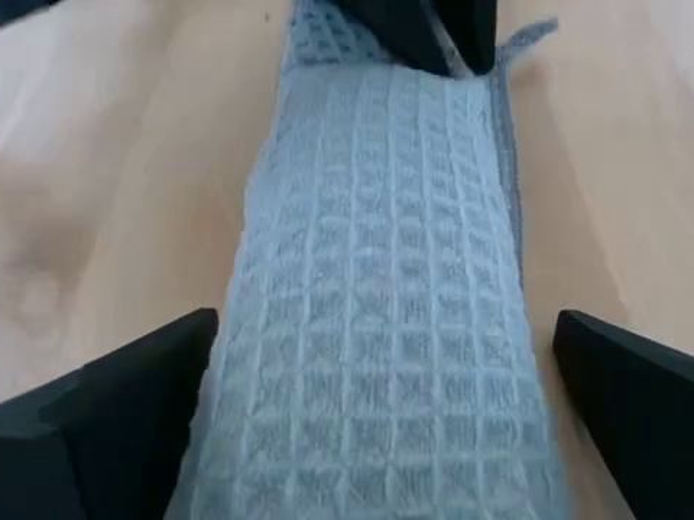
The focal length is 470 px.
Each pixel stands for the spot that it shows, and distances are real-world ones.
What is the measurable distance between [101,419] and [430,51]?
0.12 meters

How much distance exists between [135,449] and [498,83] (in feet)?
0.49

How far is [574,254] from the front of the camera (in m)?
0.12

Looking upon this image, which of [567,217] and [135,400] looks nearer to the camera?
[135,400]

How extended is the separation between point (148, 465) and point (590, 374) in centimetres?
8.4

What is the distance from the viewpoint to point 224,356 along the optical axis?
0.09m

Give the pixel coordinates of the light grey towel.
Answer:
(379,289)

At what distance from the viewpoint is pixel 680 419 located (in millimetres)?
72

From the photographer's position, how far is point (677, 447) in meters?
0.07

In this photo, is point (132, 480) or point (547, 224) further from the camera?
point (547, 224)

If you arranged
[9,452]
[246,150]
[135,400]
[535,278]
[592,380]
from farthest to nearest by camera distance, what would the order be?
[246,150] → [535,278] → [592,380] → [135,400] → [9,452]

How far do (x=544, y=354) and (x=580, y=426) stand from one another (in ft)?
0.06

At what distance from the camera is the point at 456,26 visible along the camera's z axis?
0.463ft

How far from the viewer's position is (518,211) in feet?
0.42

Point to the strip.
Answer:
(365,432)

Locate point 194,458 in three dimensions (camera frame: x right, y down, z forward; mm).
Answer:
(-25, 33, 77)

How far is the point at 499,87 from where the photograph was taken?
0.509 feet

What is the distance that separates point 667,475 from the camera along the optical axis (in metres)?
0.07

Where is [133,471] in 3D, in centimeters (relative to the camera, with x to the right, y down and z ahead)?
(-3.3, 3.3, 7.2)
